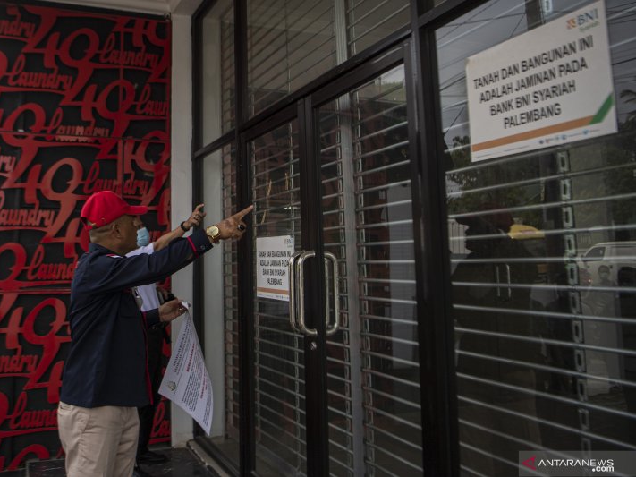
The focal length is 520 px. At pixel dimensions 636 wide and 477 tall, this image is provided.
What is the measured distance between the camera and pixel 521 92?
67.9 inches

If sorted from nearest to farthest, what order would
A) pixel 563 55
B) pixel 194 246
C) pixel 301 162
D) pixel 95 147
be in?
1. pixel 563 55
2. pixel 194 246
3. pixel 301 162
4. pixel 95 147

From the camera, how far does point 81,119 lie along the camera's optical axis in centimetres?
465

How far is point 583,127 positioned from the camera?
1.55m

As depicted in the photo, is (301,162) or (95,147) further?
(95,147)

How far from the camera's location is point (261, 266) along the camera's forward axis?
3.39 meters

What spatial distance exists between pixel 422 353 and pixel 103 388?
4.68ft

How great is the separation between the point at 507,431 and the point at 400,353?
2.02ft

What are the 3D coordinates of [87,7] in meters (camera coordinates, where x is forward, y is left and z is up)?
(4.76, 2.13, 2.13)

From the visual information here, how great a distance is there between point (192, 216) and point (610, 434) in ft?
8.46

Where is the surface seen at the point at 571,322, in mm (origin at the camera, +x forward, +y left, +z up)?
(1613, -774, -257)

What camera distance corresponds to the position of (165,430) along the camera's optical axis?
15.4 ft

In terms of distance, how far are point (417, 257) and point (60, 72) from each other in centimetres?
403

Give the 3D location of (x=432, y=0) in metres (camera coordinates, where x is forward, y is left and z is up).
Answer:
(2.10, -0.46, 0.96)

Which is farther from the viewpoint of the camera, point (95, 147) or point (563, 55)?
point (95, 147)

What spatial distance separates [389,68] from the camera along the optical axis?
2.31 meters

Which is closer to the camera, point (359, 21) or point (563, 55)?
point (563, 55)

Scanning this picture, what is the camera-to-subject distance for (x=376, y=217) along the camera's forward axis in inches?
98.0

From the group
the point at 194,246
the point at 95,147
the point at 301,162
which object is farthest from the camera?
the point at 95,147

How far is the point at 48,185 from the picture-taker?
447 centimetres

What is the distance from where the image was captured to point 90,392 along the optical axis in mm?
2301

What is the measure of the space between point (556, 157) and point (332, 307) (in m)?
1.39

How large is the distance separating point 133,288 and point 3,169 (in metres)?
2.43
